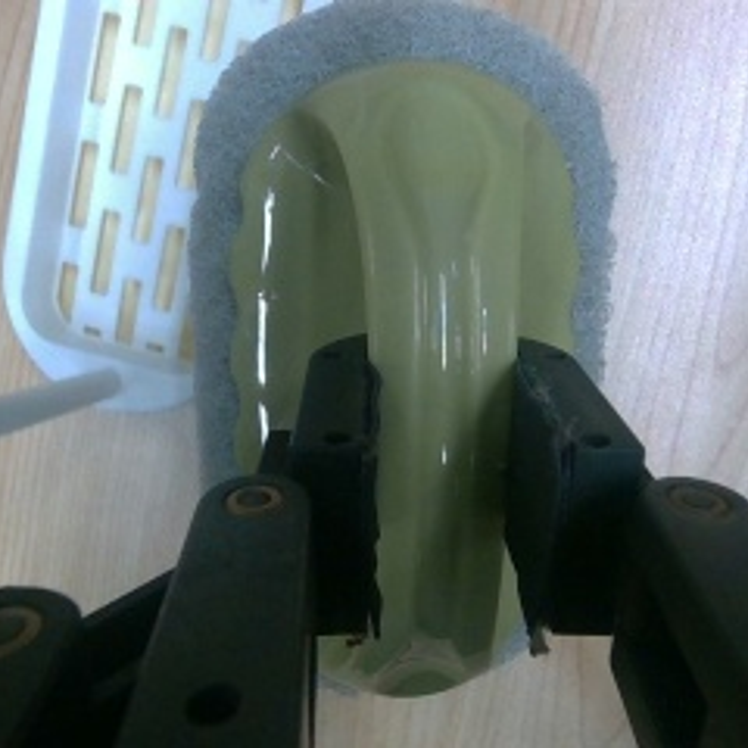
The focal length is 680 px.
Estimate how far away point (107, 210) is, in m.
0.17
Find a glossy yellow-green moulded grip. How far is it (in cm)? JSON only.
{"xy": [403, 244], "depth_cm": 9.4}
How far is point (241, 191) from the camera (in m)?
0.12
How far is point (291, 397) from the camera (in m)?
0.12
